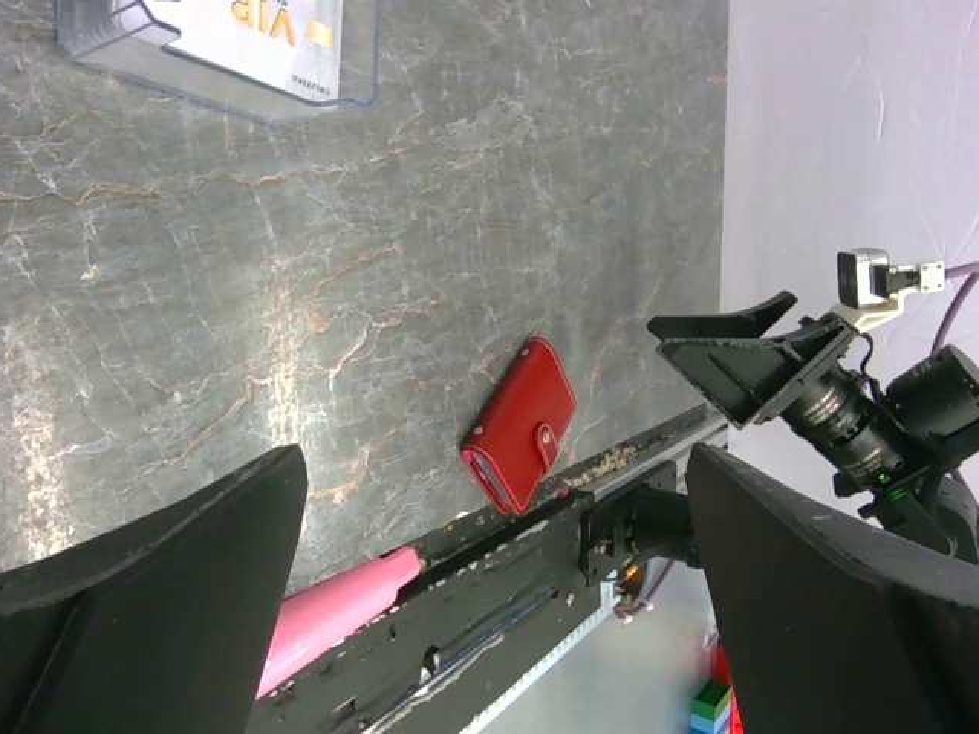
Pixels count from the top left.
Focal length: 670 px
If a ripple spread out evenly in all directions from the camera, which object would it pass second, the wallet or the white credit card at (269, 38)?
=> The wallet.
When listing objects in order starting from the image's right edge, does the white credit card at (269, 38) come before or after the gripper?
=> After.
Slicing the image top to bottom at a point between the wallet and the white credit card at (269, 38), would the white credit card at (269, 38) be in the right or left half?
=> Left.
